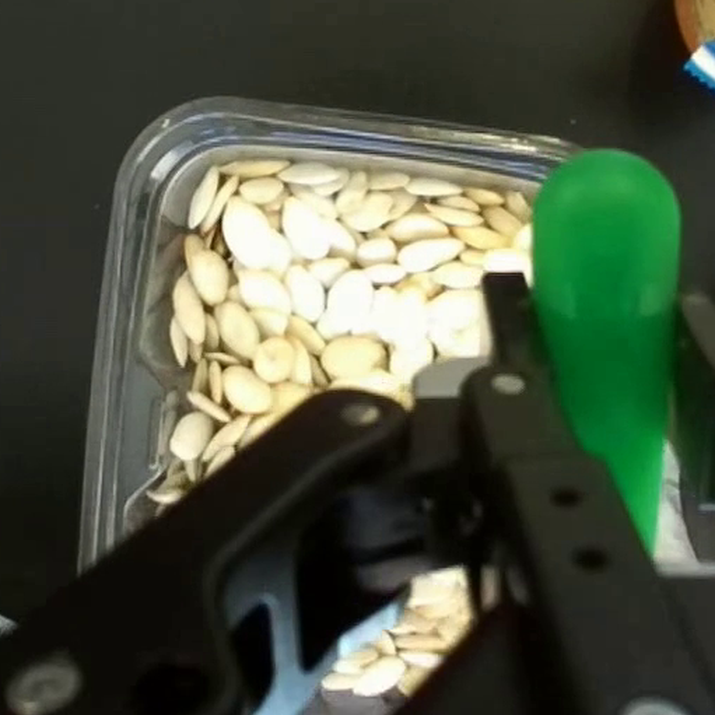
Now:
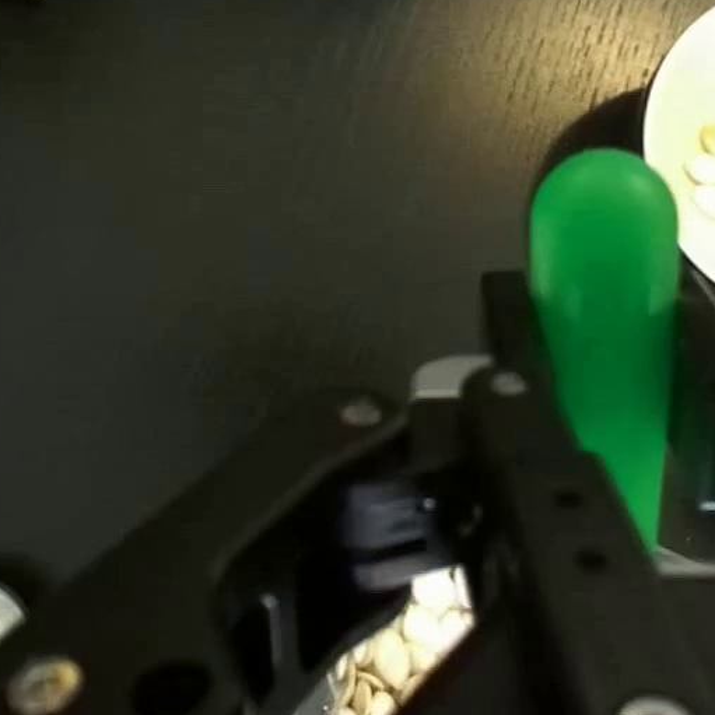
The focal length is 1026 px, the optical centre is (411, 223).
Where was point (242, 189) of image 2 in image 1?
out of view
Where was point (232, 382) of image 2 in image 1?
[3, 96]
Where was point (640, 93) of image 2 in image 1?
out of view
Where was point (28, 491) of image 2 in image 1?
out of view
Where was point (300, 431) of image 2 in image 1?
on the gripper
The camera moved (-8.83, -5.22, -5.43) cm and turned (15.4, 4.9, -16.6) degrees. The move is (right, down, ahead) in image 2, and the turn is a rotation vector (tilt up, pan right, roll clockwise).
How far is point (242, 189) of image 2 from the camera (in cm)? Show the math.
In image 1: out of view, so can't triangulate
Estimated depth ≈ 38.4 cm
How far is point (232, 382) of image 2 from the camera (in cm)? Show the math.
In image 1: (3, 96)
Lens distortion: small
With the camera's turn undone = (3, 96) rotated by (-15.4, -4.9, 16.6) degrees = (-80, 242)
Disparity in x = -80 − 232 = -312 px
Pixels from centre = -80 − 411 = -491 px
Depth = (focal length × move right − pixels from centre × move ahead) ÷ disparity = (1026 × (-8.83) − (-491) × (-5.43)) ÷ (-312) = (-9059.58 − 2666.13) ÷ (-312) = -11725.71 ÷ (-312) = 37.6 cm
